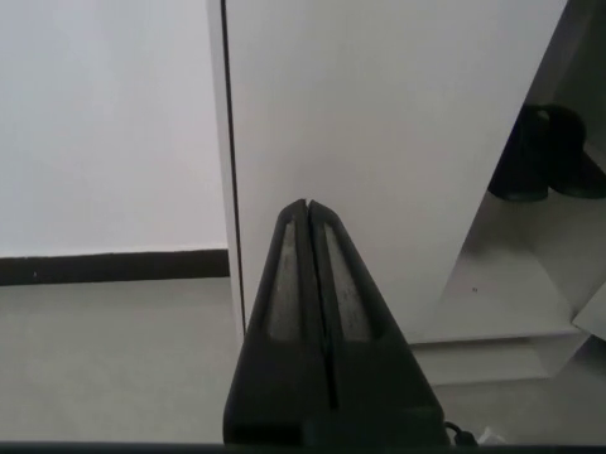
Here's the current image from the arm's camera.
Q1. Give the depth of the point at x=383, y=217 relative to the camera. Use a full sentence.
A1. The distance from the camera to the point at x=383, y=217 is 0.455 metres.

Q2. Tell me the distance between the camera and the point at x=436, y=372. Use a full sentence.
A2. Relative to the camera, the point at x=436, y=372 sits at a depth of 0.756 metres.

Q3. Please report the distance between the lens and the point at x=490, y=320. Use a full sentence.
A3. In camera coordinates, the point at x=490, y=320 has a depth of 0.698 metres.

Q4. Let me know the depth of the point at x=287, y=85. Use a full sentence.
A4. The point at x=287, y=85 has a depth from the camera of 0.337 metres.

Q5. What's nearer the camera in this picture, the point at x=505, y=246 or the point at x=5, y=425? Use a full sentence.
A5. Between the point at x=505, y=246 and the point at x=5, y=425, the one that comes first in depth is the point at x=5, y=425.

